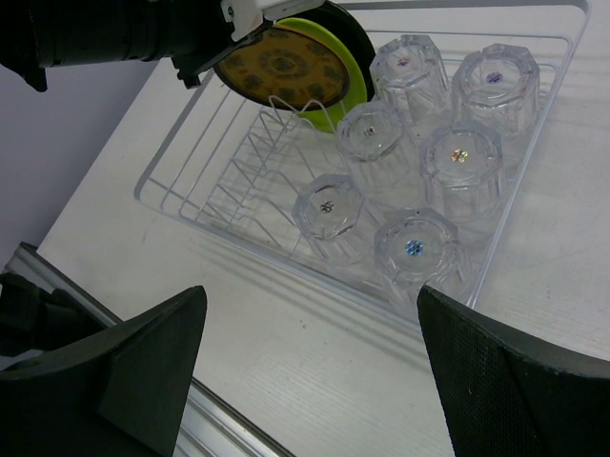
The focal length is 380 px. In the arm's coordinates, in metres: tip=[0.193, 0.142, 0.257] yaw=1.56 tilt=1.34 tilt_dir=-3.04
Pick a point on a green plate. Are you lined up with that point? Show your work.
Green plate: pixel (315, 30)
Going straight down, the gripper lands at: (421, 352)
Offset right in the picture ~ -0.041 m
Offset up in the picture ~ 0.290 m
Picture right, in the arm's axes = (cos(yaw), sin(yaw)) = (cos(1.56), sin(1.56)) = (0.011, 1.000)
Picture up, in the arm's axes = (-sin(yaw), cos(yaw)) = (-1.000, 0.011)
Move = offset right * picture right + offset up * picture up = -0.041 * (0.011, 1.000) + 0.290 * (-1.000, 0.011) = (-0.290, -0.038) m
Target = tip + move = (0.193, 0.142) + (-0.290, -0.038) = (-0.097, 0.104) m
Length of the move = sqrt((-0.290)**2 + (-0.038)**2) = 0.292 m
Lined up (within 0.02 m)? 0.292 >= 0.02, so no
